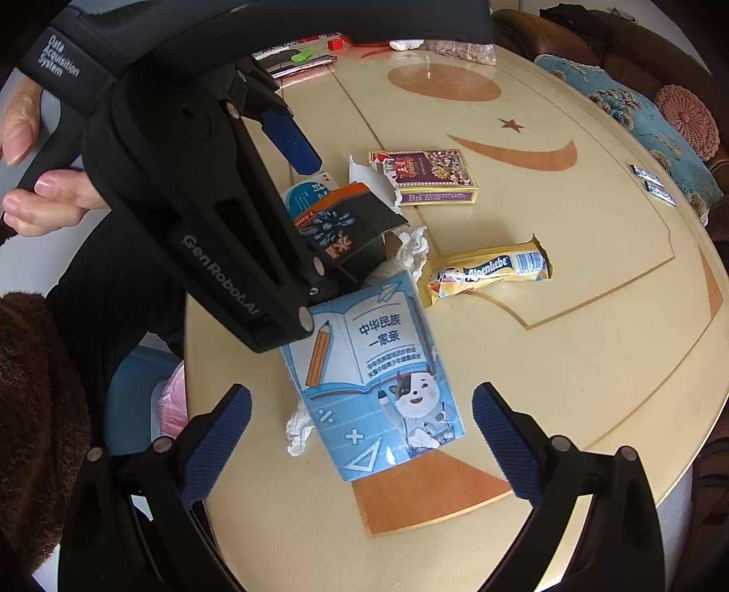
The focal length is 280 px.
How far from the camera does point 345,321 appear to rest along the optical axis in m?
0.116

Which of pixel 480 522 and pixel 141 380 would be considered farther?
pixel 141 380

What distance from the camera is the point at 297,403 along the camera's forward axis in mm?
173

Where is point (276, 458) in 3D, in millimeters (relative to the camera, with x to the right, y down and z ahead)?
(-55, 99, 159)

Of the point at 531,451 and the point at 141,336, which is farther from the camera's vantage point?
the point at 141,336

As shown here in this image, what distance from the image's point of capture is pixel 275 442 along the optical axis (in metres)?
0.163

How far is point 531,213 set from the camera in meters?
0.212

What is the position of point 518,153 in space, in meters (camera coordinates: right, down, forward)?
(0.180, -0.176, 0.248)

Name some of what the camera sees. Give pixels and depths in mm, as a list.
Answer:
- blue milk carton [378,378]: 116 mm
- black box [351,223]: 161 mm
- pink liner [175,405]: 399 mm

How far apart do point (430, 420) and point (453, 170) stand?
20.1 cm

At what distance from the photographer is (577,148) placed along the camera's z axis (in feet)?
0.826

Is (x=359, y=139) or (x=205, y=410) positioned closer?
(x=205, y=410)

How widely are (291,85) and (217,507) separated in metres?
0.625

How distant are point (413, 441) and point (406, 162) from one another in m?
0.217

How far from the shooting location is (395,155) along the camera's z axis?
0.228 meters

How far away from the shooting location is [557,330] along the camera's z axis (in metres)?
0.168

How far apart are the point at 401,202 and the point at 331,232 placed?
0.090 metres

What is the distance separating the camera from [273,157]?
28.6 cm
